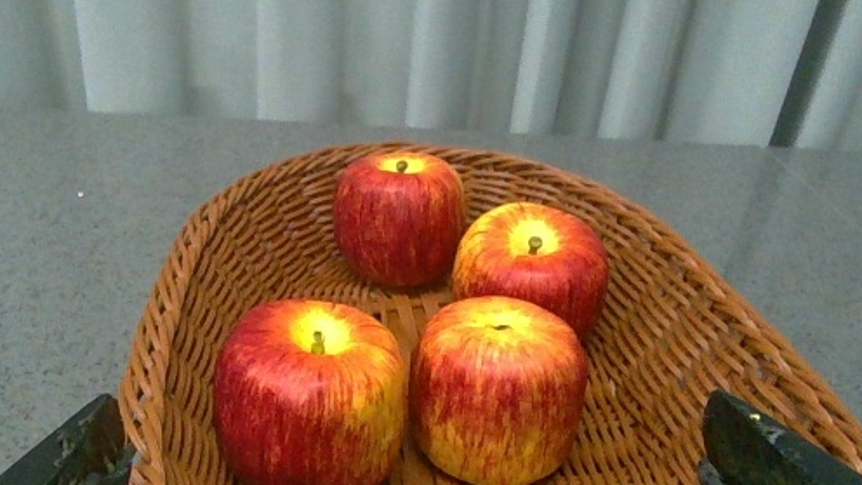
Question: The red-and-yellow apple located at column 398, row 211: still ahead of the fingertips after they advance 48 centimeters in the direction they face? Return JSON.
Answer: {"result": false}

